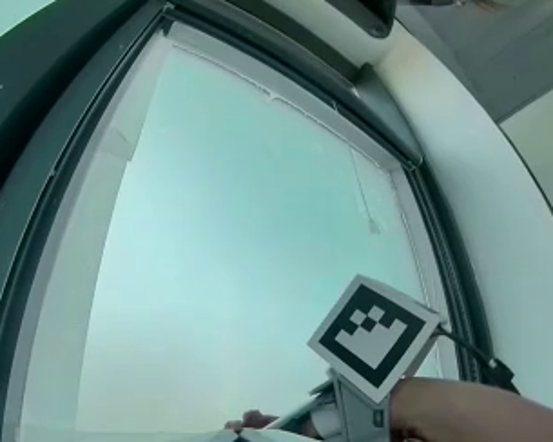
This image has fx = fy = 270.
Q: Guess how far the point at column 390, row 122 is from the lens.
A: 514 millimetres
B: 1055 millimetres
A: B
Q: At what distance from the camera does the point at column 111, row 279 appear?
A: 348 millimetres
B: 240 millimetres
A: B
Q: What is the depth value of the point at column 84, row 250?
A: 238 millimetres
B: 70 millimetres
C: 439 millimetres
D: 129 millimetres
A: A
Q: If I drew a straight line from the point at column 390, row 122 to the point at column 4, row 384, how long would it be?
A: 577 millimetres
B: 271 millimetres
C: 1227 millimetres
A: C
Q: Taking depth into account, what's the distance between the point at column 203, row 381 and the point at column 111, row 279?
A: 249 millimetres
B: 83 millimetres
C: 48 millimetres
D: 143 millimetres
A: D
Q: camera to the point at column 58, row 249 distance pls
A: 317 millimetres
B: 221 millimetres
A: B
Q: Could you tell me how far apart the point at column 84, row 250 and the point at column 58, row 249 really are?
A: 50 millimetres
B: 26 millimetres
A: B
